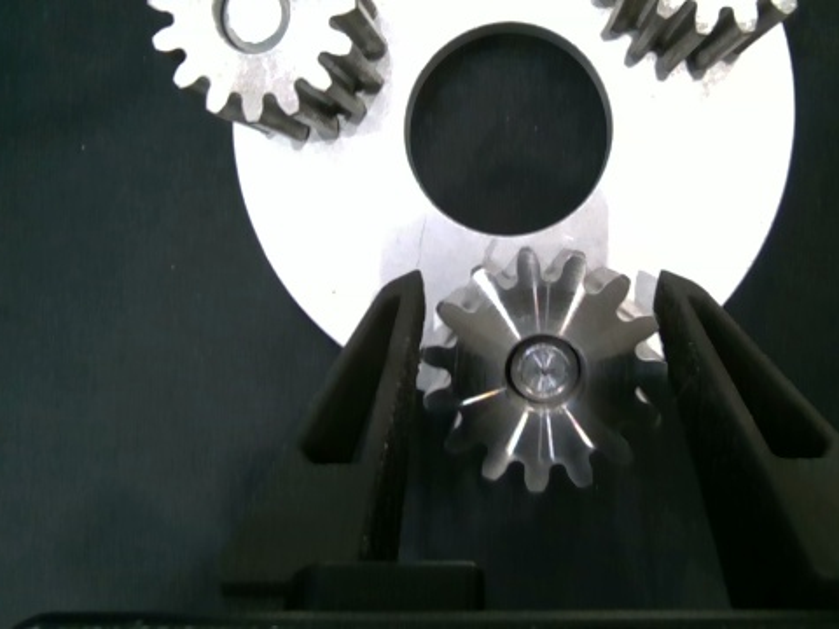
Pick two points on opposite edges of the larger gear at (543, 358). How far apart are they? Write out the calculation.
Actual size ~ 4.3 cm
Opposite edges: (534, 490), (550, 270)
Size in the image = sqrt((550 - 534)**2 + (490 - 270)**2) = 221 px
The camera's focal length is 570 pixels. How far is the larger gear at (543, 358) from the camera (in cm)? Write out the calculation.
Depth = focal length * actual size / size in the image = 570 * 4.3 / 221 = 11.1 cm
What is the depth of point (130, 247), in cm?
15.1
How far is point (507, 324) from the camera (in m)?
0.109
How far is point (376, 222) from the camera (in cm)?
14.2
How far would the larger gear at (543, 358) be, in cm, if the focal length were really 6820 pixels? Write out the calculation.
Depth = focal length * actual size / size in the image = 6820 * 4.3 / 221 = 132.7 cm
